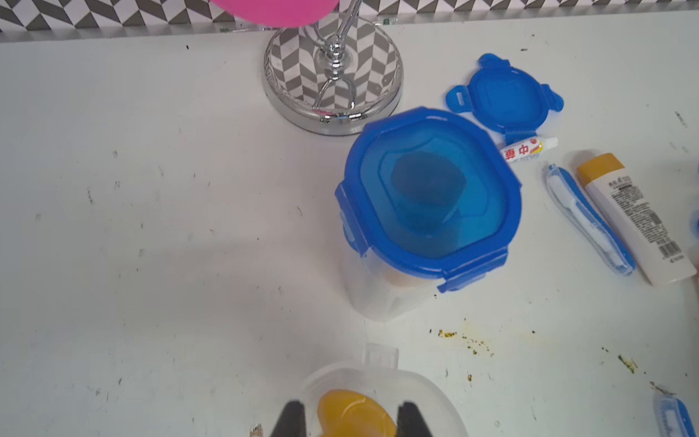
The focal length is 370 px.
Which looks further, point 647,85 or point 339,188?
point 647,85

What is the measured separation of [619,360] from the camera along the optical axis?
1.004 ft

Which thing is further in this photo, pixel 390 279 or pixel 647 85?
pixel 647 85

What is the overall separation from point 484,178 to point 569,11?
1.465 ft

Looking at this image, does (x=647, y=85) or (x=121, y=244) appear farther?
(x=647, y=85)

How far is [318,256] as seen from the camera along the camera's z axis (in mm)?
313

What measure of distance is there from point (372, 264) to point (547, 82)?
0.351m

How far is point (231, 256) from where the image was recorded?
30.5cm

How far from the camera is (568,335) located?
1.016ft

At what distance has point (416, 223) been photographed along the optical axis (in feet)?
0.568

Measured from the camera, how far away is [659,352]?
0.312 m

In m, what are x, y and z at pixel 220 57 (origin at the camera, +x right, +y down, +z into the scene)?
(-0.139, -0.162, 0.387)

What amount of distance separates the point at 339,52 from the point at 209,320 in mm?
265

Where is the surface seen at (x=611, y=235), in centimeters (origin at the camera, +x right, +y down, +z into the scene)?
(22.9, 1.3, 33.6)

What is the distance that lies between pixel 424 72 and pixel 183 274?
1.031ft

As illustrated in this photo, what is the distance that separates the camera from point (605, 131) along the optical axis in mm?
399

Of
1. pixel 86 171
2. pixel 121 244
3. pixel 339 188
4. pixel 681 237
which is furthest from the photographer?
pixel 681 237

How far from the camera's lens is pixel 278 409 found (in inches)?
10.45

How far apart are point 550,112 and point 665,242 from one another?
15.5 cm

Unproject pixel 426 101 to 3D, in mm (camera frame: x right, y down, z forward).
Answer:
(82, -117, 393)

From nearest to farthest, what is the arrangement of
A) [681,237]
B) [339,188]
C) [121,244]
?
[339,188] < [121,244] < [681,237]

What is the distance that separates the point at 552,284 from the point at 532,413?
10.0cm

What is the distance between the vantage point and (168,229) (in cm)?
30.8
